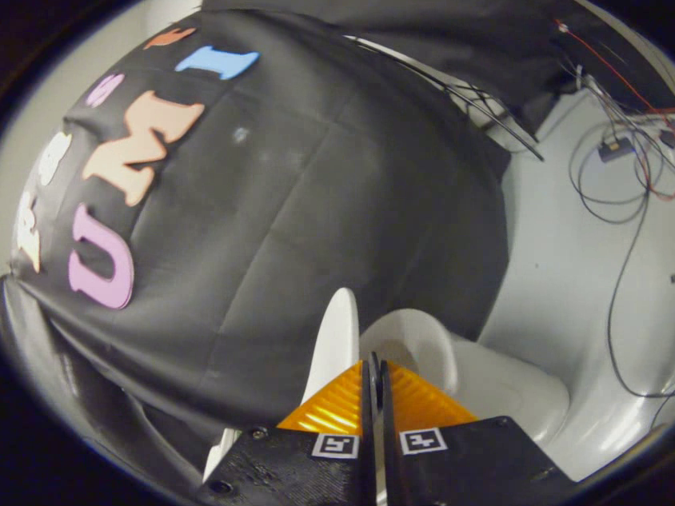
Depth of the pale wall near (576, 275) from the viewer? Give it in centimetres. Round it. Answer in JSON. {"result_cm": 34}
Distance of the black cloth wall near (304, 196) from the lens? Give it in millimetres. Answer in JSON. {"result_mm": 529}
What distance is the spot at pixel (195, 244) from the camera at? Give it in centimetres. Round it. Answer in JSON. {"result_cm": 53}
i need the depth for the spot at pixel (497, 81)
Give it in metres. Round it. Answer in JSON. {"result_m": 0.59}
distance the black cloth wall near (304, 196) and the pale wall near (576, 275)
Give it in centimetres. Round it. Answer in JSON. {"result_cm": 60}
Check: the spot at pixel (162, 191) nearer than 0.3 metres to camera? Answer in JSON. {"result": false}
